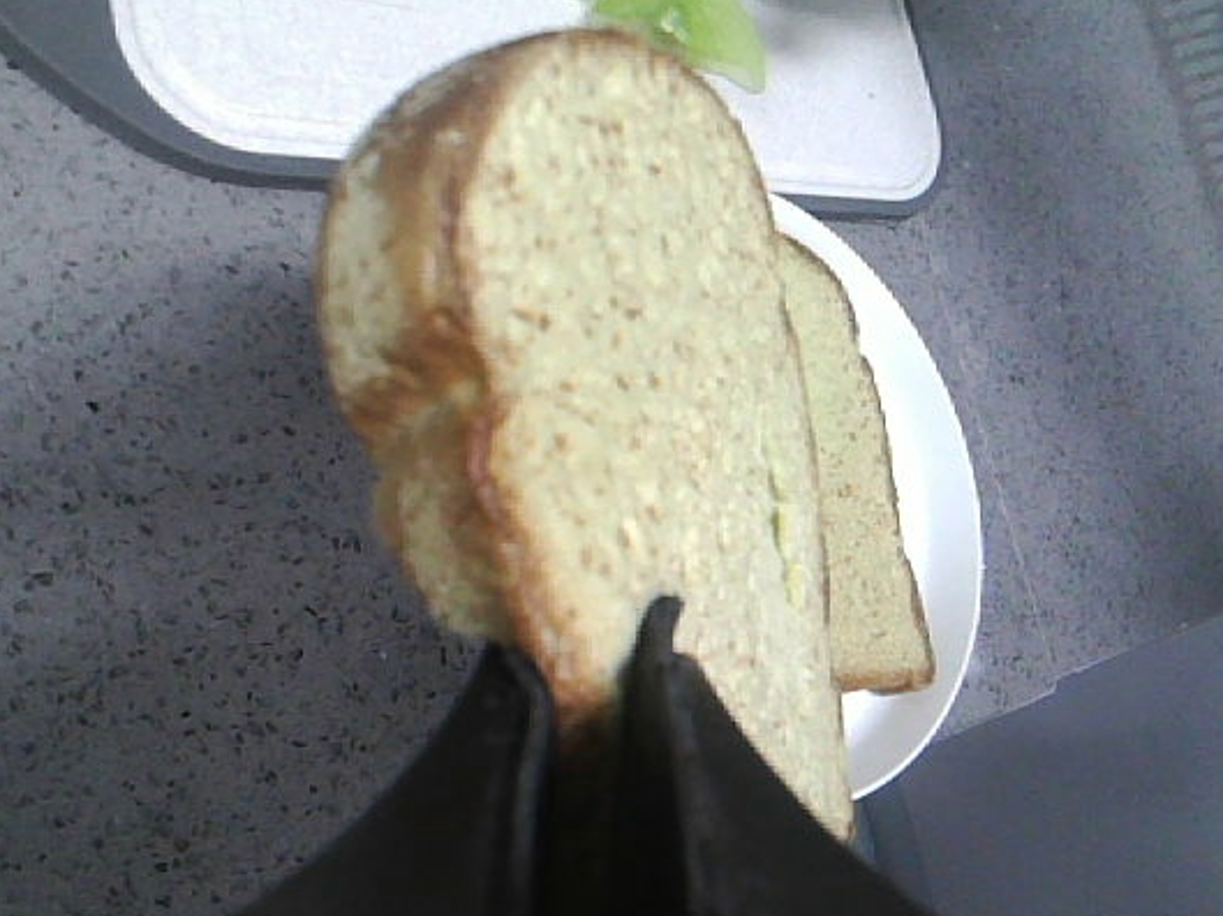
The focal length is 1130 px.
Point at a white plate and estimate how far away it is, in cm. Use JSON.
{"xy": [888, 727], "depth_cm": 33.3}
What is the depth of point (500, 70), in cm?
11.8
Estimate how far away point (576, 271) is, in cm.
12.1
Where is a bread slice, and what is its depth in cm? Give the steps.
Position in the image: (879, 628)
Edge pixels: (833, 275), (886, 690)
Apparent size = √((886 - 833)² + (690 - 275)²) = 418 px
True size ≈ 12.9 cm
Distance = focal length · true size / apparent size = 1130 · 12.9 / 418 = 34.9 cm
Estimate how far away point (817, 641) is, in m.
0.167
